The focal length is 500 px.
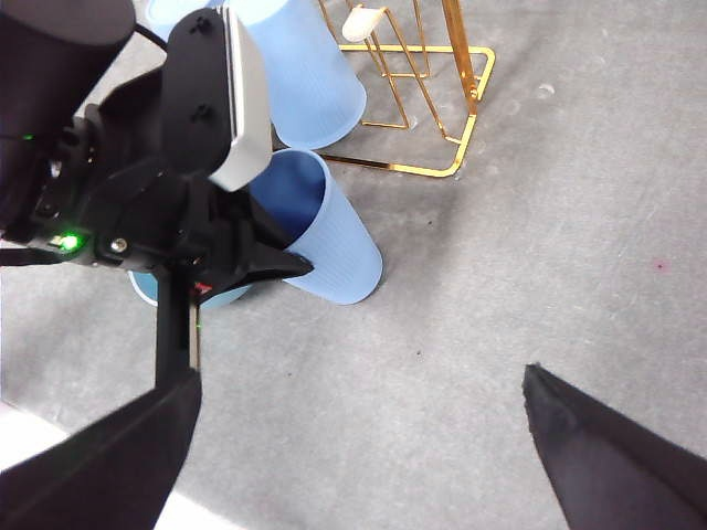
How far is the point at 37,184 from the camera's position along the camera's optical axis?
181 millimetres

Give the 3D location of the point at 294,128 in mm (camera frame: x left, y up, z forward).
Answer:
(54, 107, 394)

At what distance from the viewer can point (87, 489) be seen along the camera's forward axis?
0.080m

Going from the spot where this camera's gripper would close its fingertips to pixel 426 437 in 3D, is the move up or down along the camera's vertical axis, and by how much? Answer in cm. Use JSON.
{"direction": "down", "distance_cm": 8.5}

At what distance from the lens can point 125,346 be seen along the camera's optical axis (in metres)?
0.449

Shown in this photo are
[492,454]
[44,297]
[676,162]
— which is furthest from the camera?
[44,297]

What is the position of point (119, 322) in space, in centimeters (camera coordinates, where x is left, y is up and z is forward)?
(22.4, -5.5, 46.2)

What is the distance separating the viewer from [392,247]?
39.2 cm

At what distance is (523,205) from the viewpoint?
36.7 cm

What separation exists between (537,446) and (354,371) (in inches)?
10.11

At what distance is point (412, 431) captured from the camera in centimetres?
33.4

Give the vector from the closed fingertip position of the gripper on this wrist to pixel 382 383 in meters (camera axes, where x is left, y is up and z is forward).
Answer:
(-0.013, -0.056, 0.230)

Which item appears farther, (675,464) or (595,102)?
(595,102)

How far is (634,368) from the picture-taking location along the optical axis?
302 millimetres

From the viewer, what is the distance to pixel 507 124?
15.65 inches

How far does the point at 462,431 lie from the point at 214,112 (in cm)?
24.9

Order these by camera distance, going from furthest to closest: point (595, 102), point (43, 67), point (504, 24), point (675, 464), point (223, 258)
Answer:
point (504, 24) → point (595, 102) → point (223, 258) → point (43, 67) → point (675, 464)

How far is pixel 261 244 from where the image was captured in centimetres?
25.5

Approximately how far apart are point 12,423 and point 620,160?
563 mm

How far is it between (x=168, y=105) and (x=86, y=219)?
5.6 cm

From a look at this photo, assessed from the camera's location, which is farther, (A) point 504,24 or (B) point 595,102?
(A) point 504,24

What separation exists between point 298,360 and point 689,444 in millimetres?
256

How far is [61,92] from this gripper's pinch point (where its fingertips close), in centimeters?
13.2

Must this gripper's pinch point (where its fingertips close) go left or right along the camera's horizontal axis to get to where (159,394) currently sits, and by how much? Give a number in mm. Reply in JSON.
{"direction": "left", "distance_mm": 44}

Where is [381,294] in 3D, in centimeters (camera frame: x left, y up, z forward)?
(-1.5, -2.4, 38.0)

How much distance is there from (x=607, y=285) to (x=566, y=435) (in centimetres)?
25.6
